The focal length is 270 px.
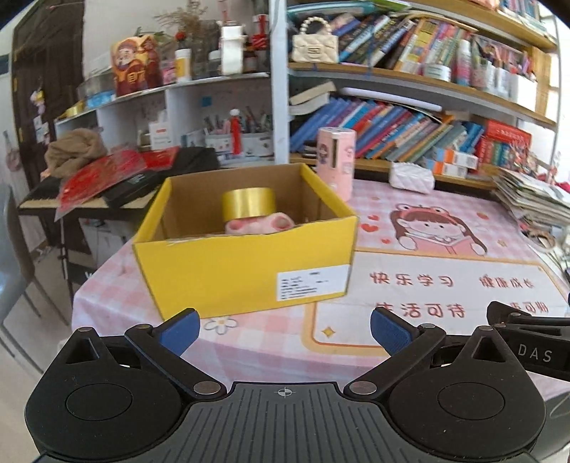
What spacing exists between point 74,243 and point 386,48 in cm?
224.6

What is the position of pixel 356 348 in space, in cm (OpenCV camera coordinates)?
(7.8, 11.4, 27.4)

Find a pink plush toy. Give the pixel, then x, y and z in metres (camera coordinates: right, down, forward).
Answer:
(262, 223), at (-0.035, -0.032, 0.385)

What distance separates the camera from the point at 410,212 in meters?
0.559

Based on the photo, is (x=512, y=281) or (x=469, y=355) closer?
(x=469, y=355)

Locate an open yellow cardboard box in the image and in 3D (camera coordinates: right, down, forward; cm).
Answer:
(246,264), at (-4.3, 1.9, 27.9)

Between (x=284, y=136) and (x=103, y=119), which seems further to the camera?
(x=103, y=119)

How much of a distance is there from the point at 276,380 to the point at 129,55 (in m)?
1.076

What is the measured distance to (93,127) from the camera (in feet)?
3.115

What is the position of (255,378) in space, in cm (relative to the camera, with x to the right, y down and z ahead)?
(-3.9, 16.6, 30.3)

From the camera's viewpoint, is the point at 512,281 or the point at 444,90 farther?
the point at 444,90

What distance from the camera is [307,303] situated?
33.3 cm

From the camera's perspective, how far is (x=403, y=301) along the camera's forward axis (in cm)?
33.2

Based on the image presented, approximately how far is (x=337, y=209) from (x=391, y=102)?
590 mm

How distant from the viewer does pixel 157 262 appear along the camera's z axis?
25.4 cm

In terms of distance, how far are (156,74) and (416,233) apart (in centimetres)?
100.4

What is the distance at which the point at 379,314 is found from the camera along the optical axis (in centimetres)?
12.5

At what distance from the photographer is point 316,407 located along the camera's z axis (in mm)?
53

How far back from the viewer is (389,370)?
0.216 feet
